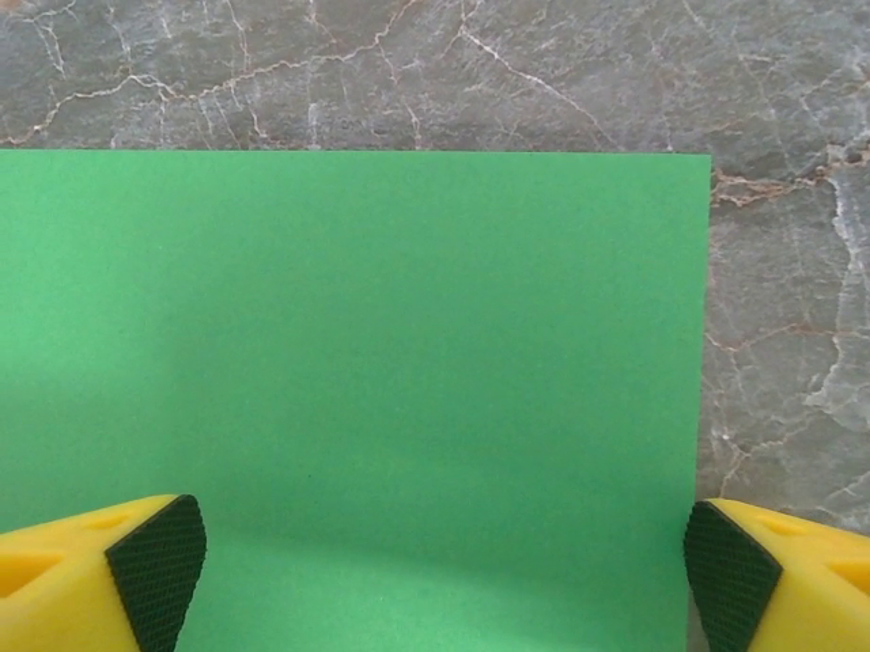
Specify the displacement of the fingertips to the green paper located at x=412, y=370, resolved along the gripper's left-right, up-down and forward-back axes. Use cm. Left 0.6cm / up 2.0cm / forward 1.8cm.
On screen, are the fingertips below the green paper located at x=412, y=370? Yes.
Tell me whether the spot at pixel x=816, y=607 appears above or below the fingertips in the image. Below.
